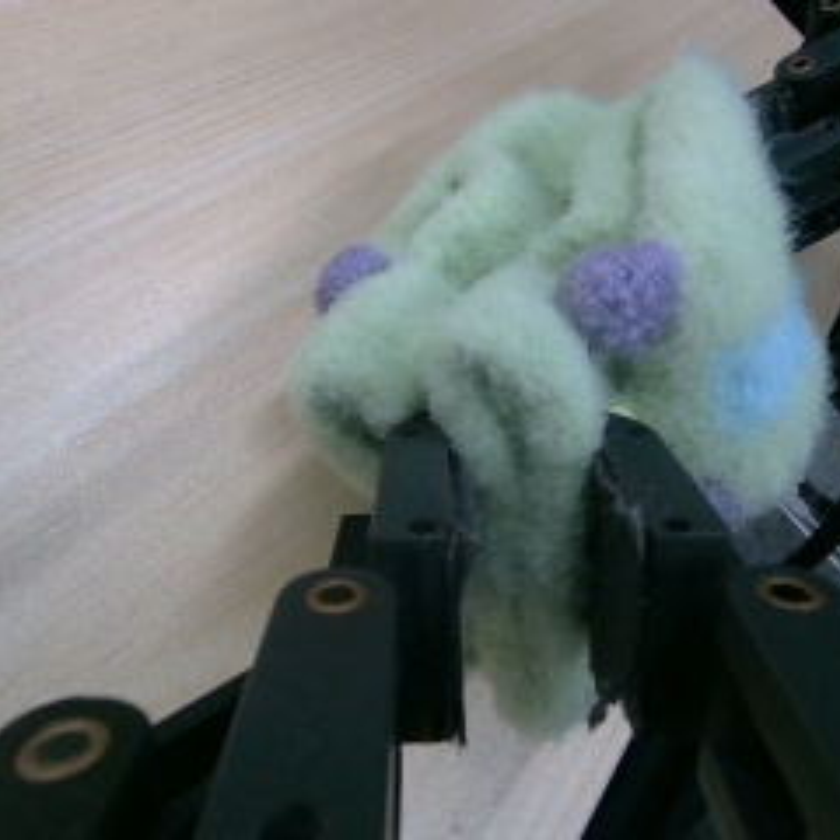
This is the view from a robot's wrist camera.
The width across the small purple bobble at column 621, row 285 works out to 1.4cm.
